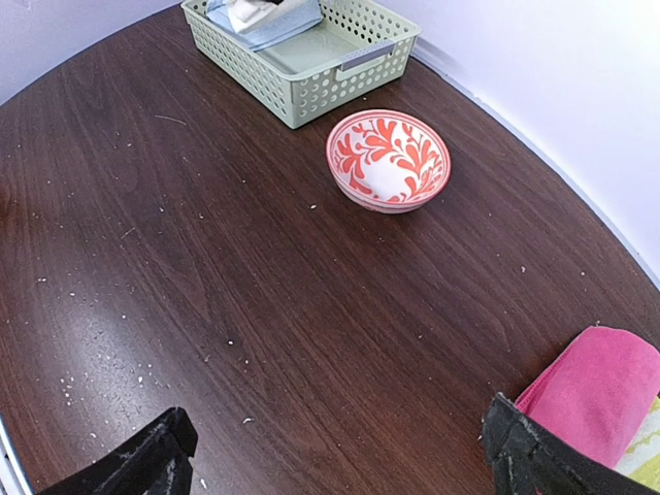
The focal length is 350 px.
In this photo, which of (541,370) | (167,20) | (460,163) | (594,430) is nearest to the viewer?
(594,430)

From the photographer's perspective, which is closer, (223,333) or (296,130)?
(223,333)

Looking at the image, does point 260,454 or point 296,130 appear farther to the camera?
point 296,130

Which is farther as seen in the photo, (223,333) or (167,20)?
(167,20)

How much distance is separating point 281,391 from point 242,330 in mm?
61

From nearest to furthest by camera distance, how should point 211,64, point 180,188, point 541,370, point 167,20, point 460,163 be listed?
1. point 541,370
2. point 180,188
3. point 460,163
4. point 211,64
5. point 167,20

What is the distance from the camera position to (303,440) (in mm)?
246

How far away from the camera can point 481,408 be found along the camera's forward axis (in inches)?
10.33

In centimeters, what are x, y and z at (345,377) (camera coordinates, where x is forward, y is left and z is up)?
(27.2, -0.9, -10.8)

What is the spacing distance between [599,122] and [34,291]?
68.4cm

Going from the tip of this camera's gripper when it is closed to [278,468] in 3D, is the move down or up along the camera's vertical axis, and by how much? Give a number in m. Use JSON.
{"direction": "down", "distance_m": 0.121}

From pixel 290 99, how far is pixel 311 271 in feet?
0.582

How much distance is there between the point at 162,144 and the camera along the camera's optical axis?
37.3 centimetres

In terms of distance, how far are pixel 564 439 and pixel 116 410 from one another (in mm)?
365

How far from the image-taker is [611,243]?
0.349 m

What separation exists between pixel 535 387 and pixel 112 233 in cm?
43.7

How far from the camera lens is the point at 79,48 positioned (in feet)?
1.609

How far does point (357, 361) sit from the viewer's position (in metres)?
0.279

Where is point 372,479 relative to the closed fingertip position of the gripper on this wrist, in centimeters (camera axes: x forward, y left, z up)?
(14.2, -2.8, -13.1)

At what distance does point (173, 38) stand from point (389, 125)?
1.419 ft

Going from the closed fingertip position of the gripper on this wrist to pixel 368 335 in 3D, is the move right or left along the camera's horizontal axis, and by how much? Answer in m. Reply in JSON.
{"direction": "right", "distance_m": 0.027}

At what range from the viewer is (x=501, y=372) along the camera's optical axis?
277 mm

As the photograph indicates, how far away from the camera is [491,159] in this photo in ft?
1.280

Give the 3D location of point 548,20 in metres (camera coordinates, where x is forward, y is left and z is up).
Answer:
(0.303, -0.254, 0.269)

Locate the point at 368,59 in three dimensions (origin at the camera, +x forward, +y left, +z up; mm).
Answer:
(346, -37, 204)

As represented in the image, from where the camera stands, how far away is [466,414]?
260 mm

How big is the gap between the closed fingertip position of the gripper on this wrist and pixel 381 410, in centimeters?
19.0
